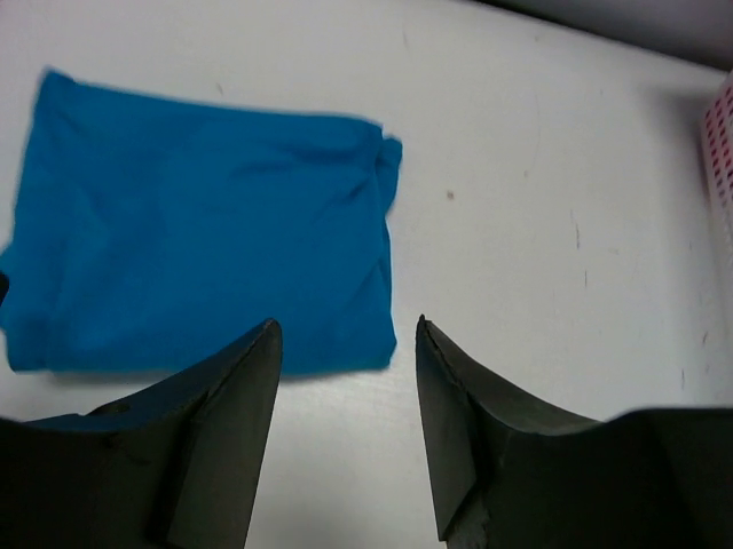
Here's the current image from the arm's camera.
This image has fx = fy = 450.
the blue cloth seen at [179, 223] left or right of hand: left
the blue cloth range from camera (centimeters): 28.3
